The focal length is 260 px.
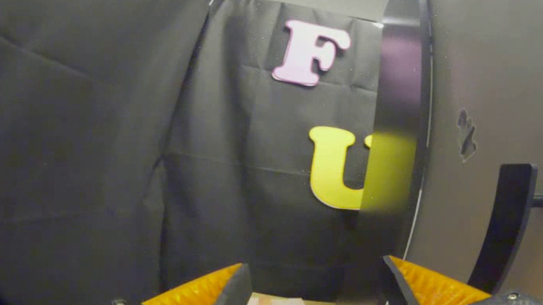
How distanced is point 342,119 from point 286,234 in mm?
560

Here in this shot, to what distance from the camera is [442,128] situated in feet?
0.979

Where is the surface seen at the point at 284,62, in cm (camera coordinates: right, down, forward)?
(4.9, -43.2, 100.5)

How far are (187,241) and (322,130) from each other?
0.747m

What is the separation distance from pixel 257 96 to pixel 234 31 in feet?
1.290

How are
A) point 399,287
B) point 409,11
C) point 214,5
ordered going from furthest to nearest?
1. point 214,5
2. point 409,11
3. point 399,287

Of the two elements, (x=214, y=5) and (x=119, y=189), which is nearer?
(x=119, y=189)

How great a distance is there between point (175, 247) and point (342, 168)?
78.2 centimetres

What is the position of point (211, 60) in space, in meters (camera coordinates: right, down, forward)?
(-0.274, -0.449, 1.013)

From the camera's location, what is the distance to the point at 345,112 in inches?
38.05

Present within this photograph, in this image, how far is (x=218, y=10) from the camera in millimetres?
1054

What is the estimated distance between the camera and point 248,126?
38.21 inches

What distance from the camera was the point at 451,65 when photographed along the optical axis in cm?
26.8

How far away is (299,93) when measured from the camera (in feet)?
3.220

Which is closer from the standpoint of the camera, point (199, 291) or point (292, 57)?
point (199, 291)

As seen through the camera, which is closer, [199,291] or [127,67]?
[199,291]

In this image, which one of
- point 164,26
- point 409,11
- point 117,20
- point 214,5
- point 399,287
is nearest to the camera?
point 399,287

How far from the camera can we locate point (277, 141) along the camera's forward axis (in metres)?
0.960

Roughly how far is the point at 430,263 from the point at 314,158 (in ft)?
2.303

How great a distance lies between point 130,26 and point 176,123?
0.481 metres

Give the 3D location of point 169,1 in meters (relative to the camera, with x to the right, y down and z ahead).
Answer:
(-0.430, -0.647, 0.758)

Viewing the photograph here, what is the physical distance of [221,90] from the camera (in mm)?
994

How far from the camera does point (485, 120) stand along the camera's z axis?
195 millimetres
